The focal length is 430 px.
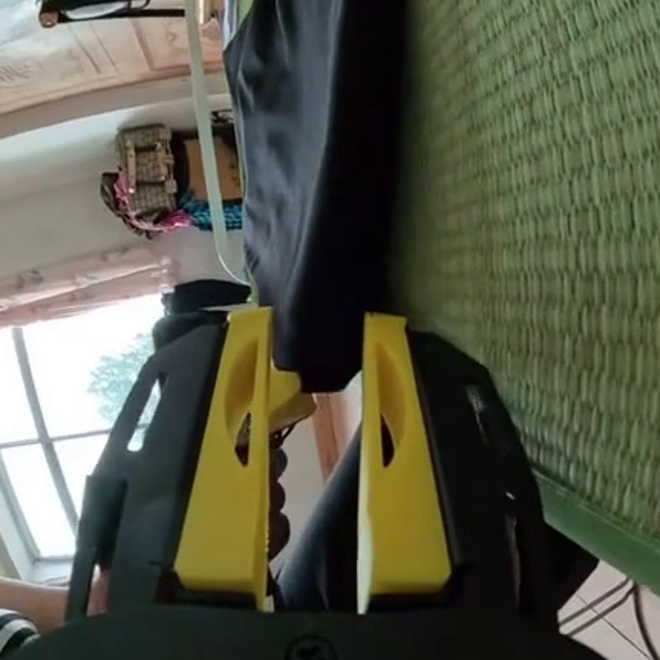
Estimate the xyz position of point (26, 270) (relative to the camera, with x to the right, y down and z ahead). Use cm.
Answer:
(-230.2, -45.4, 278.6)

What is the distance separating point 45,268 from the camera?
110.95 inches

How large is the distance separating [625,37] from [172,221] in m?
2.539

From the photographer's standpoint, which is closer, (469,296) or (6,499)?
(469,296)

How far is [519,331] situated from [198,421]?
0.313 ft

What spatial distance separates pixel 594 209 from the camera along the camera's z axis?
0.089 metres

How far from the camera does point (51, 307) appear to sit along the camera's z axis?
9.400 feet

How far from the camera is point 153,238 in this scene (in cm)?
294.6

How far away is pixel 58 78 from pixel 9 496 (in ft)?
12.160

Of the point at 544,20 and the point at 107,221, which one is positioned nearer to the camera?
the point at 544,20

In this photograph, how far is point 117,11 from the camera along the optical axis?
3.521 ft

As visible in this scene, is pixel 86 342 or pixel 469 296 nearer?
pixel 469 296

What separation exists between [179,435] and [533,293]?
0.100 meters

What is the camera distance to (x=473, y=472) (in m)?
0.077

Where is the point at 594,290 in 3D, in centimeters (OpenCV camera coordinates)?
(6.4, -0.9, 9.3)

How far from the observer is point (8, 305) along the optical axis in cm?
279.9

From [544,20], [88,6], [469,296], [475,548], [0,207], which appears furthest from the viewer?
[0,207]

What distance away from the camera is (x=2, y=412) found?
315.9 cm

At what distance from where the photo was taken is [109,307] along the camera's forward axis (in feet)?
10.264

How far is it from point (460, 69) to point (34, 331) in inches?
151.91

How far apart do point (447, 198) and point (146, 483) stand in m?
0.139

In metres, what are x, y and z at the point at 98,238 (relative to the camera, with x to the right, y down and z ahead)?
(-1.703, -0.678, 2.875)

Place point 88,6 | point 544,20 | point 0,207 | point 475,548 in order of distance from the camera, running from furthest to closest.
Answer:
point 0,207, point 88,6, point 544,20, point 475,548
